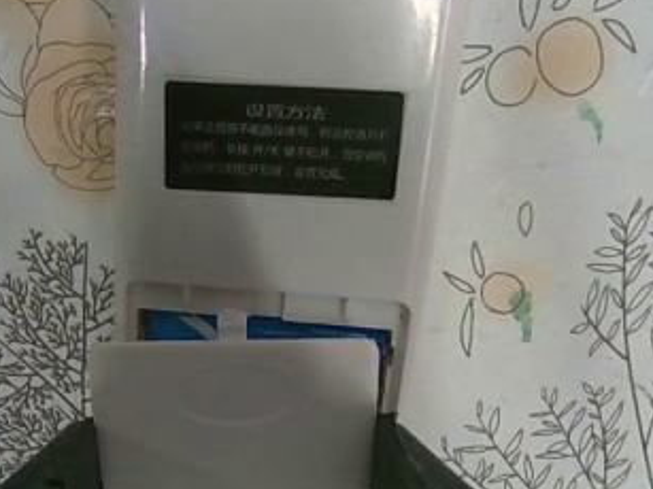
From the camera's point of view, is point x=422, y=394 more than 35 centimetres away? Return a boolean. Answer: False
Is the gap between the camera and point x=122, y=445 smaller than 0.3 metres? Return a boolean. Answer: True
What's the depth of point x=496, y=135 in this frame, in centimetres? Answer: 15.2 centimetres.
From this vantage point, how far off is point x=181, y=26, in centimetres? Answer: The depth is 12.8 centimetres.
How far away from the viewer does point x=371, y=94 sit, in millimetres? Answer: That's 132 millimetres.
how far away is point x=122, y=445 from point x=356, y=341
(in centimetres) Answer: It comes to 4.3 centimetres.
